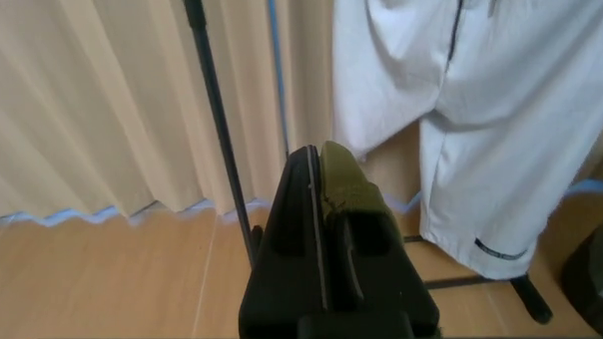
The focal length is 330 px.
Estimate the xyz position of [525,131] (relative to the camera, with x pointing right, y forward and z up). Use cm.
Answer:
(32.4, 47.7, 5.6)

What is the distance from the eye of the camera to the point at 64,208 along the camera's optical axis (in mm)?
1201

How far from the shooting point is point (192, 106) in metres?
0.841

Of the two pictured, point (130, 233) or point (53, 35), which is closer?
point (53, 35)

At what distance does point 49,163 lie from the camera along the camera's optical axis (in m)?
0.999

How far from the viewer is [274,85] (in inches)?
31.92

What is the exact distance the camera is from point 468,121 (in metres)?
0.559

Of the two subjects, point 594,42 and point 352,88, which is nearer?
point 594,42

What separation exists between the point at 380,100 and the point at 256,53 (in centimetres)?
32.7

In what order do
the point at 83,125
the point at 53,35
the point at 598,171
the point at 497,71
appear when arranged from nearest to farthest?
the point at 497,71, the point at 53,35, the point at 83,125, the point at 598,171

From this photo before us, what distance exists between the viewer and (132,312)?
935 millimetres

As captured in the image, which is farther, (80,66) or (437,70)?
(80,66)

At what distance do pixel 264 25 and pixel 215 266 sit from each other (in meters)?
0.726

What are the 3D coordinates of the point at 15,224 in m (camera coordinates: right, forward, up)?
(-1.122, 1.224, -0.218)

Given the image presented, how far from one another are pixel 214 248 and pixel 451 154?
30.78 inches

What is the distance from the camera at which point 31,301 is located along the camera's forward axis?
3.234 ft

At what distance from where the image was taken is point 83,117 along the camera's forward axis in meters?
0.882

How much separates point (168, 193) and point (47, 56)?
51.2cm

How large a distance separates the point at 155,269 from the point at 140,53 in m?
0.664

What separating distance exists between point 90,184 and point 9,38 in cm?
52.4

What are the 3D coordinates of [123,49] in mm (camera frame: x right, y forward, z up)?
(-421, 748, 284)

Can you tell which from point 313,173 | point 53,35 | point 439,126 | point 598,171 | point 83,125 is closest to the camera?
point 313,173

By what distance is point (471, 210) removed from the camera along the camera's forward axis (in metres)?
0.628
